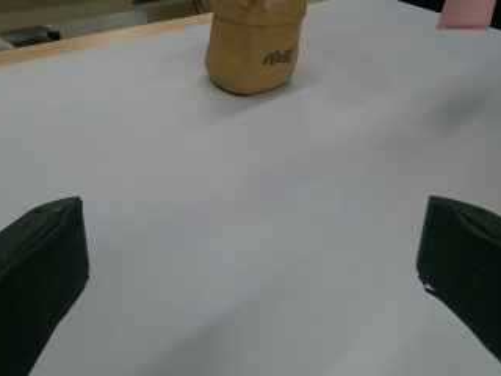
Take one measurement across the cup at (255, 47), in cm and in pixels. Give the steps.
Physical size ≈ 7.9 cm
Edges: (207, 47), (298, 47)
Size in the image = 298 − 207 = 91 px
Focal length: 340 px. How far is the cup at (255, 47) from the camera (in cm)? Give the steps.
Distance from the camera = focal length × physical size ÷ size in the image = 340 × 7.9 ÷ 91 = 29.5 cm
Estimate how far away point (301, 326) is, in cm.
15.1
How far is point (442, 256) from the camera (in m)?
0.081
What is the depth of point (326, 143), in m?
0.257
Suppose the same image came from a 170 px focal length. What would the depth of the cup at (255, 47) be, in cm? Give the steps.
Distance from the camera = focal length × physical size ÷ size in the image = 170 × 7.9 ÷ 91 = 14.8 cm
